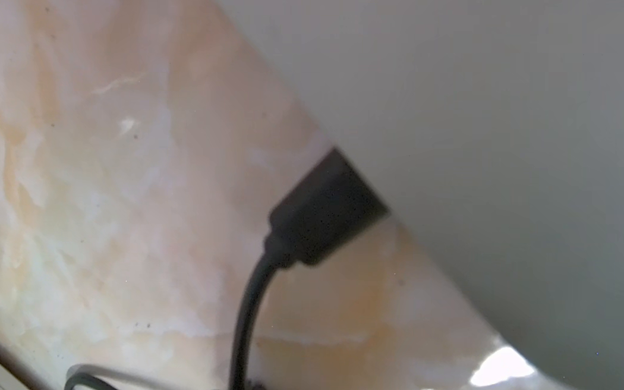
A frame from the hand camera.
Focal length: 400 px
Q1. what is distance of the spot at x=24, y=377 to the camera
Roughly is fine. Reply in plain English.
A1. 155 mm.

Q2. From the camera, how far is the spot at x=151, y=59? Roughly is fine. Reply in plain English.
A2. Maybe 67 mm.

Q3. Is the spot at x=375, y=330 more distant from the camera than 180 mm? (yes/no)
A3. no

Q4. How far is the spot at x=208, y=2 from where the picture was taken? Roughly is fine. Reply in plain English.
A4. I'd estimate 60 mm.

